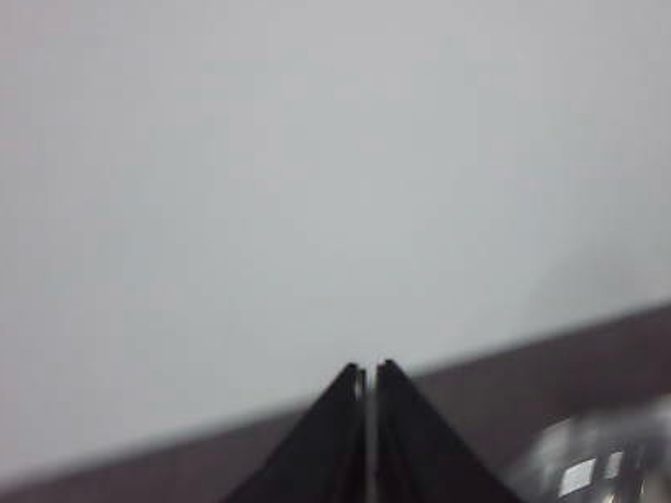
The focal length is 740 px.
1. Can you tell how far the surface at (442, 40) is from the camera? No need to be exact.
around 76 centimeters
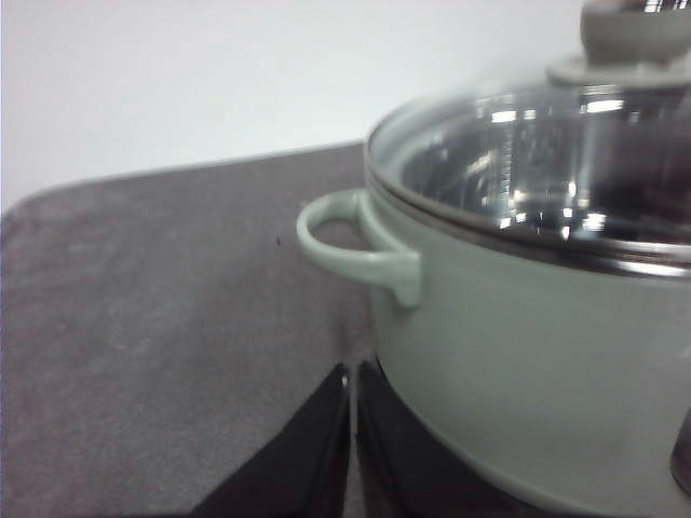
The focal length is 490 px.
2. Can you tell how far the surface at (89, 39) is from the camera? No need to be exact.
around 63 centimeters
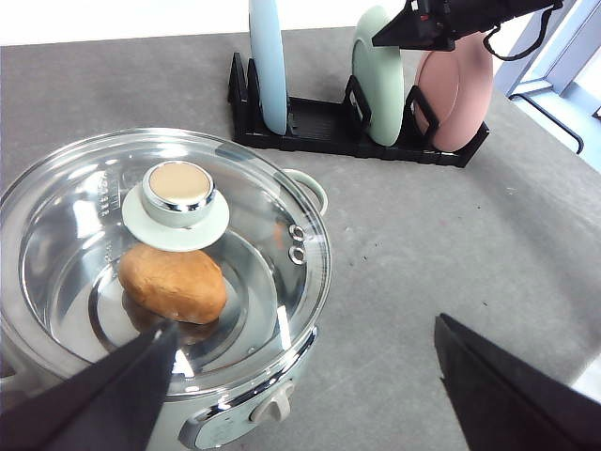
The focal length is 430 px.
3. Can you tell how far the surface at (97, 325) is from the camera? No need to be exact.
around 36 centimeters
